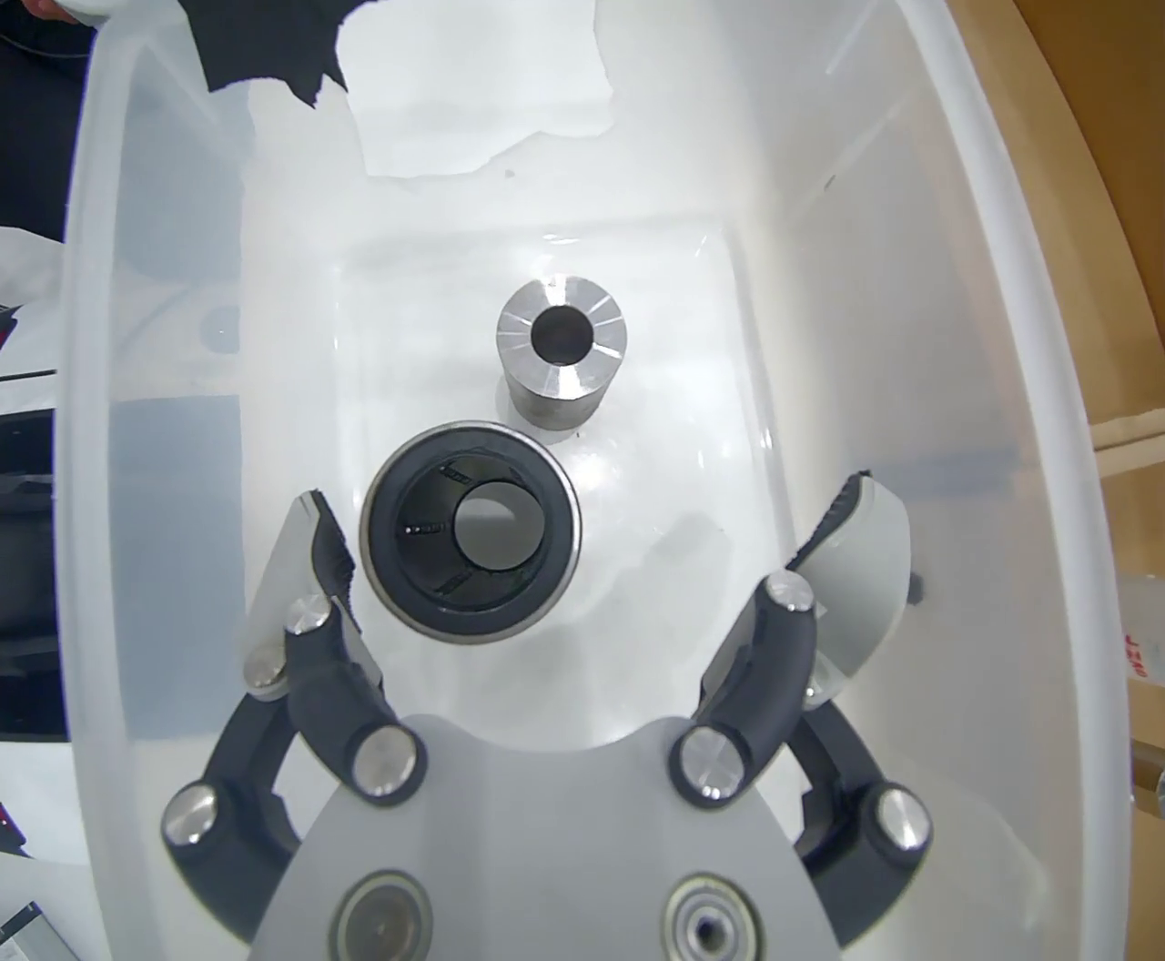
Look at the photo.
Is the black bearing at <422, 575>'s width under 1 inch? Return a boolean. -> false
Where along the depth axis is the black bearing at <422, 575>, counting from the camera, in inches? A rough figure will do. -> 4
